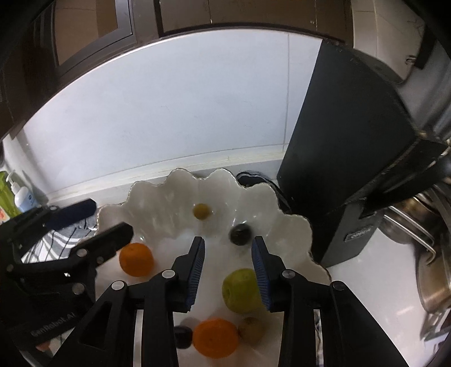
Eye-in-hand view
Prompt: 4 cm wide hole, the yellow-green grape at pixel (201, 212) pass or not
Response: yes

Prompt: How do the white scalloped dish at pixel (158, 197) and the brownish fruit at pixel (250, 330) compare, which is closer to the camera? Reply in plain English.
Response: The white scalloped dish at pixel (158, 197) and the brownish fruit at pixel (250, 330) differ in depth, and the closer of them is the brownish fruit.

Prompt: What does the dark grape at pixel (240, 234) measure across (cm)? Reply in plain English.
Response: A grasp on the dark grape at pixel (240, 234) requires a jaw opening of about 2.9 cm.

Prompt: what is distance between the white scalloped dish at pixel (158, 197) and the green apple at pixel (241, 290)
Report lengths in cm. Reply in plain English.
Response: The Euclidean distance from the white scalloped dish at pixel (158, 197) to the green apple at pixel (241, 290) measures 16.4 cm.

Prompt: What's farther from the viewpoint: the black knife block at pixel (346, 157) or the dark grape at pixel (240, 234)? Reply in plain English.
Response: Between the dark grape at pixel (240, 234) and the black knife block at pixel (346, 157), the one that lies farther from the camera is the dark grape.

